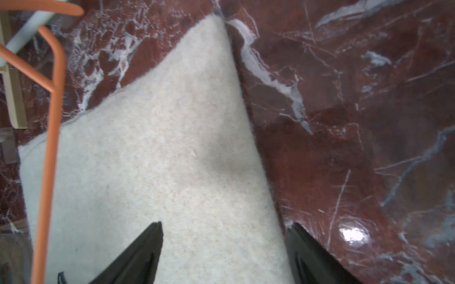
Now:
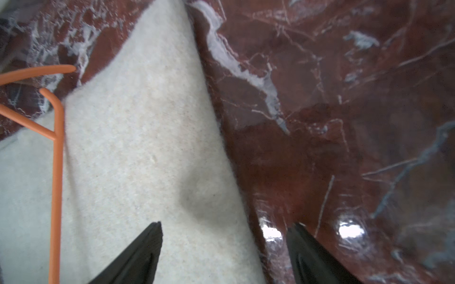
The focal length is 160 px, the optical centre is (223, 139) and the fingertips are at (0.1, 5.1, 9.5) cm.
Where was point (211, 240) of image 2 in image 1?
[244, 221]
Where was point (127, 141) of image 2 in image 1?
[168, 137]
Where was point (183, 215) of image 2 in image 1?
[219, 201]
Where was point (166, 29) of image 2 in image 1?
[211, 44]
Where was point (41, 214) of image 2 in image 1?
[79, 200]
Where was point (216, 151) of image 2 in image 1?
[250, 147]
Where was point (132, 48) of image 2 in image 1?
[178, 59]
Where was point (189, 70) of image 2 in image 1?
[230, 79]
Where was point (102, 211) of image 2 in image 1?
[141, 198]
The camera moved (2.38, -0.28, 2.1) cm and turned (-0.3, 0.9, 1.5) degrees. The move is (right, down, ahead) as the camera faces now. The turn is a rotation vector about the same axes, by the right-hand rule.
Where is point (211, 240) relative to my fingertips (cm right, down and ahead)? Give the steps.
Same point in image 1: (244, 221)
Lens distortion: small
Corrected for the turn = (244, 221) rotated by (0.3, -0.9, -1.5) degrees = (244, 219)
Disparity in x = 244 - 211 = 33 px
Pixels from centre = 244 - 223 = 21 px
Depth = (focal length · move right - pixels from centre · move ahead) / disparity = (160 · 2.38 - 21 · 2.1) / 33 = (380.8 - 44.1) / 33 = 336.7 / 33 = 10.2 cm
Right of the camera ≈ -0.8 cm
Down from the camera ≈ 6.0 cm
From the fingertips = (right, down, depth) - fingertips = (-0.8, 6.0, 10.2) - (0.1, 5.1, 9.5) = (-0.9, 0.9, 0.7) cm
Between the fingers? maybe
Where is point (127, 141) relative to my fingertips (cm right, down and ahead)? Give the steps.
Same point in image 1: (168, 137)
Lens distortion: small
Corrected for the turn = (168, 137) rotated by (0.3, -0.9, -1.5) degrees = (165, 138)
Disparity in x = 165 - 127 = 38 px
Pixels from centre = 165 - 223 = -58 px
Depth = (focal length · move right - pixels from centre · move ahead) / disparity = (160 · 2.38 - (-58) · 2.1) / 38 = (380.8 - (-121.8)) / 38 = 502.6 / 38 = 13.2 cm
Right of the camera = (x - centre x) · depth / focal length = (127 - 223) · 13.2 / 160 = -7.9 cm
Down from the camera = (y - centre y) · depth / focal length = (141 - 139) · 13.2 / 160 = 0.2 cm
From the fingertips = (right, down, depth) - fingertips = (-7.9, 0.2, 13.2) - (0.1, 5.1, 9.5) = (-8.0, -4.9, 3.7) cm
Between the fingers? no
